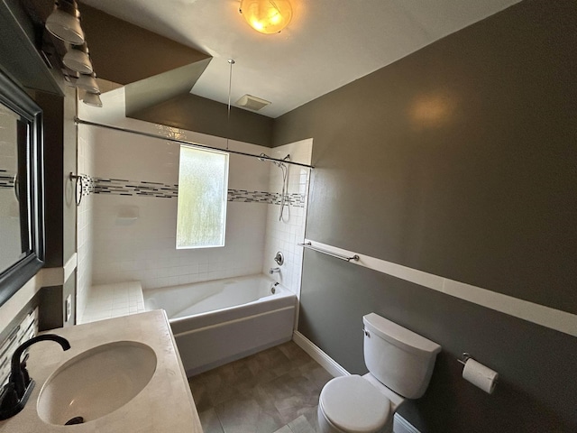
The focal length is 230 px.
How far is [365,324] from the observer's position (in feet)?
5.39

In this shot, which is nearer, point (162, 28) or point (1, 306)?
point (1, 306)

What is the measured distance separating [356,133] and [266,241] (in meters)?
1.87

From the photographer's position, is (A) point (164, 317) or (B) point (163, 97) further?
(B) point (163, 97)

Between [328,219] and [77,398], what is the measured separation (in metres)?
1.92

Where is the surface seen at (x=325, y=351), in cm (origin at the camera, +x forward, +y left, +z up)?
(221, -36, -131)

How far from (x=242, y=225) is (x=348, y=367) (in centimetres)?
197

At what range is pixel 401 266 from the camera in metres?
1.60

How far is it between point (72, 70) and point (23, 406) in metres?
1.35

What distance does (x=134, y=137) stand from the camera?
2.27 metres

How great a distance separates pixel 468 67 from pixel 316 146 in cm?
130

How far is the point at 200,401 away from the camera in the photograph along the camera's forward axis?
176cm

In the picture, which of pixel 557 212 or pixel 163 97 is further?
pixel 163 97

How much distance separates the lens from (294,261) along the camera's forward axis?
2.66 metres

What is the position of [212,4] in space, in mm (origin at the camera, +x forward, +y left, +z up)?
(1277, 429, 1195)

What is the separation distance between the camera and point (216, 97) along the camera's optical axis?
8.50 feet

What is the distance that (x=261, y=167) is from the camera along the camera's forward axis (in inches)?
121

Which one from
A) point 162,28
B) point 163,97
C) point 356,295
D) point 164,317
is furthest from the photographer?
point 163,97

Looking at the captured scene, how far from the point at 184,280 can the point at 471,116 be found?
2996 millimetres

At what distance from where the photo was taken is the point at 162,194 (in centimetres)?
249

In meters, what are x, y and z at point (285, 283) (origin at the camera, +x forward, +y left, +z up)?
(2.79, 0.04, -0.83)

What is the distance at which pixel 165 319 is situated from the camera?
125 centimetres

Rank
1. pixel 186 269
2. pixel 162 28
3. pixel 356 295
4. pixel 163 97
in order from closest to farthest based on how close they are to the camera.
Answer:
pixel 162 28 < pixel 356 295 < pixel 163 97 < pixel 186 269
